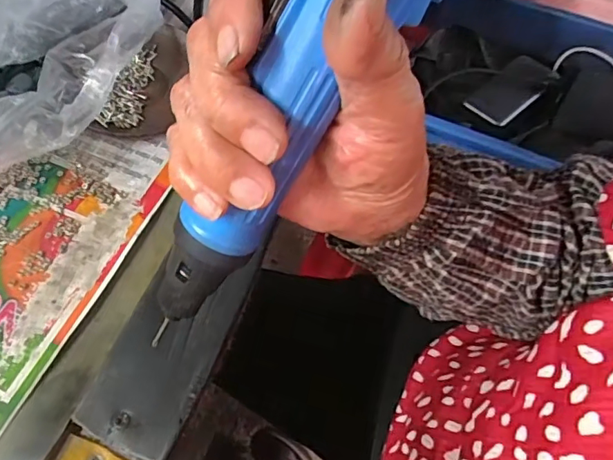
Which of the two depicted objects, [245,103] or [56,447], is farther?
[56,447]

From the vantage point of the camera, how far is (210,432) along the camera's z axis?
0.840 metres

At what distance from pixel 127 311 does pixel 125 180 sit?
9.3cm

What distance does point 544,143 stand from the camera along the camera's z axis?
0.609 meters

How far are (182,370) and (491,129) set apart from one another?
464 millimetres

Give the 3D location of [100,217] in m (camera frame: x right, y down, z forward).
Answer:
(-0.130, -0.008, 0.295)

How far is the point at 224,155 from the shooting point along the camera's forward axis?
155 mm

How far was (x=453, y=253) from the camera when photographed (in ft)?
0.809

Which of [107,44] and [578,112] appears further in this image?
[578,112]

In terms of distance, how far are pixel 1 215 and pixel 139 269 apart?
0.317ft

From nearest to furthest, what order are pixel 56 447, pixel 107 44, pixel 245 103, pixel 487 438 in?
pixel 245 103, pixel 56 447, pixel 487 438, pixel 107 44

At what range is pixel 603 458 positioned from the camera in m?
0.227

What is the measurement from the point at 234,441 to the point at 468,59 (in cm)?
67.6

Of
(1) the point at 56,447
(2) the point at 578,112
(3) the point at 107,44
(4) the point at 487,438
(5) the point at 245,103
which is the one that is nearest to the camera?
(5) the point at 245,103

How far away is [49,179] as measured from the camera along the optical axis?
0.304 meters

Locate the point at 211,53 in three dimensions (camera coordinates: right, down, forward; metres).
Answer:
(-0.030, -0.054, 0.145)

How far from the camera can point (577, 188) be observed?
31.3 centimetres

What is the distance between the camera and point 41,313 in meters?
0.256

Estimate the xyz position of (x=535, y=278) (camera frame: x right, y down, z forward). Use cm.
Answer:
(11.3, 2.3, 28.4)

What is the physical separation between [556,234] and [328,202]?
0.147m

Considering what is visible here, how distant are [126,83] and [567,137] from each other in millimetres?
495

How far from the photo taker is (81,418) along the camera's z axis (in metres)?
0.228

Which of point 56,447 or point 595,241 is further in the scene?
point 595,241
